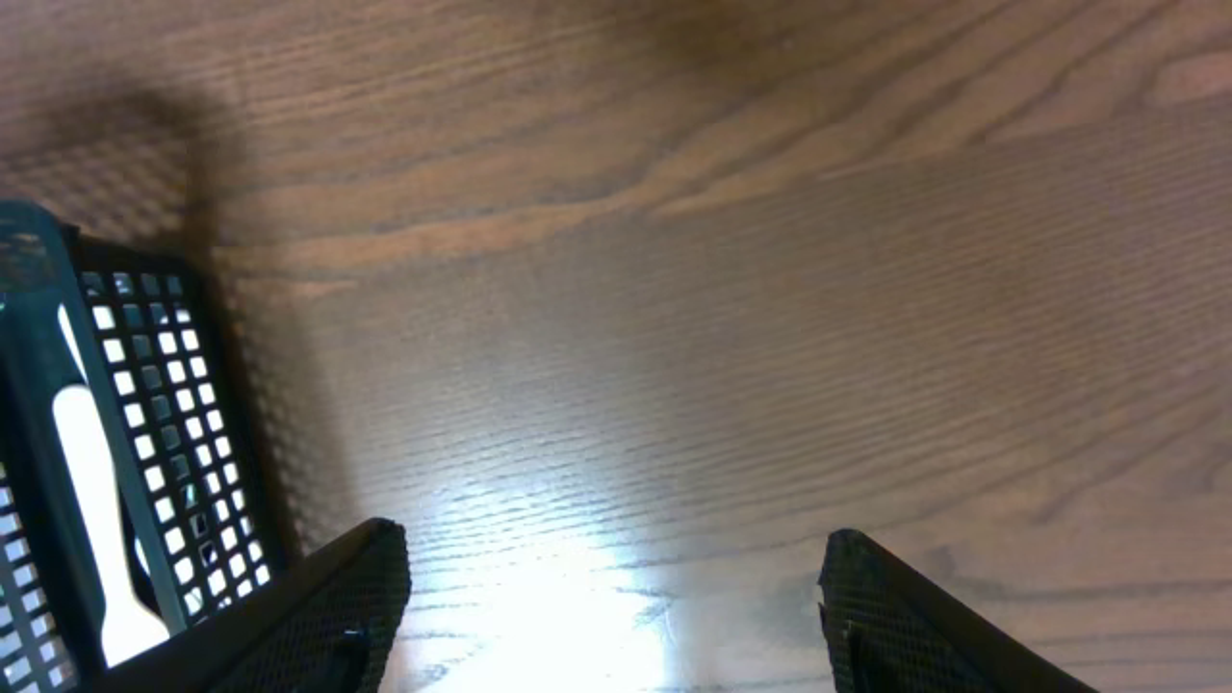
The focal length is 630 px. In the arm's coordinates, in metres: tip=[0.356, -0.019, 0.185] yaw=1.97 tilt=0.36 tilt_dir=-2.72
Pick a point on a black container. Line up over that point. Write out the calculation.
Black container: at (129, 295)
Spot straight below the gripper: (615, 390)
Offset right in the picture ~ -0.184 m
Offset up in the picture ~ 0.042 m
Picture right, in the arm's axes = (cos(yaw), sin(yaw)) = (cos(1.97), sin(1.97)) = (-0.389, 0.921)
Picture up, in the arm's axes = (-sin(yaw), cos(yaw)) = (-0.921, -0.389)
Move = offset right * picture right + offset up * picture up = -0.184 * (-0.389, 0.921) + 0.042 * (-0.921, -0.389) = (0.033, -0.186) m
Goal = tip + move = (0.356, -0.019) + (0.033, -0.186) = (0.389, -0.205) m
Length of the move = sqrt(0.033**2 + (-0.186)**2) = 0.189 m
Lined up to begin with (within 0.02 m)? 0.189 >= 0.02, so no
